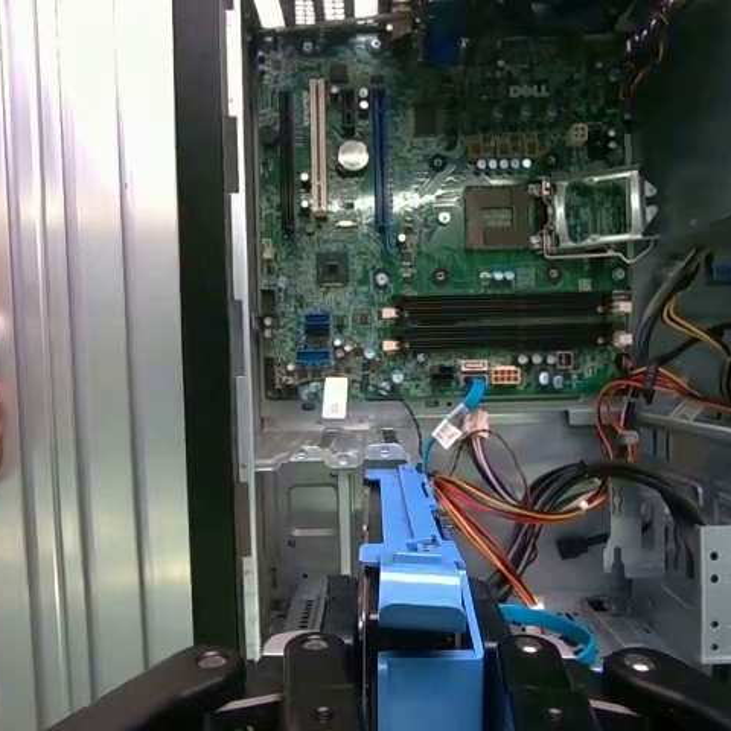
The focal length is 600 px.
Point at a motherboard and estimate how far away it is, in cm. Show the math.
Location: (410, 285)
Opposite edges: (441, 38), (445, 395)
Size in pixels = √((445 - 441)² + (395 - 38)²) = 357 px
Physical size ≈ 22.9 cm
Distance from the camera = focal length · physical size / size in pixels = 600 · 22.9 / 357 = 38.5 cm
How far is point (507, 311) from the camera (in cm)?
39.3
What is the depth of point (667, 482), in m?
0.33
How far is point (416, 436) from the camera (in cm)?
40.7
